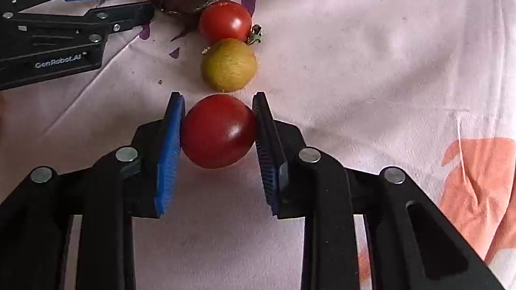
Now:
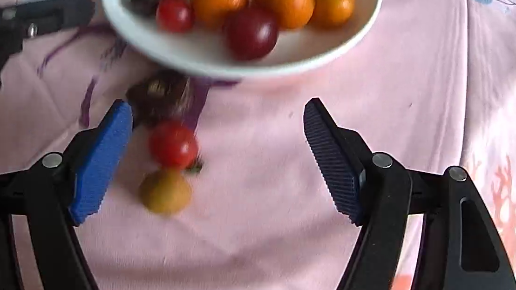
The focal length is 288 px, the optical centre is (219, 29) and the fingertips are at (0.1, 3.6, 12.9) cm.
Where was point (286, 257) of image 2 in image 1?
[370, 121]
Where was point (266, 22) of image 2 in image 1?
out of view
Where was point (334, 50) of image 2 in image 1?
out of view
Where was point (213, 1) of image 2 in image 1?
out of view
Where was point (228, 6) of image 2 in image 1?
out of view
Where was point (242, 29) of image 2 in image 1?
out of view
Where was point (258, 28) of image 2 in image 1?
out of view
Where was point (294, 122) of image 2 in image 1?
out of view
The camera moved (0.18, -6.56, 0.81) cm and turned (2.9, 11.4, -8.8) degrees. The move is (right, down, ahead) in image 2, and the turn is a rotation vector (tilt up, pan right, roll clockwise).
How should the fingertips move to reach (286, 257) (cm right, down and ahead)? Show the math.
Match in image 1: (370, 121)
Lens distortion: too large to triangulate
Depth by eye ≈ 11.6 cm
Right of the camera ≈ 3.6 cm
Down from the camera ≈ 12.4 cm
From the fingertips = (right, down, depth) − fingertips = (3.6, 12.4, 11.6) − (0.1, 3.6, 12.9) = (3.5, 8.8, -1.3) cm
Would the fingertips close on that exact spot? no
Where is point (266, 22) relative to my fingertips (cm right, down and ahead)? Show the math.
Match in image 1: out of view, so can't triangulate
Depth by eye ≈ 18.5 cm
Right of the camera = (x − centre x) × depth / focal length = (266 − 219) × 18.5 / 288 = 3.0 cm
Down from the camera = (y − centre y) × depth / focal length = (22 − 29) × 18.5 / 288 = -0.4 cm
From the fingertips = (right, down, depth) − fingertips = (3.0, -0.4, 18.5) − (0.1, 3.6, 12.9) = (2.9, -4.0, 5.6) cm
Would the fingertips close on that exact spot? no
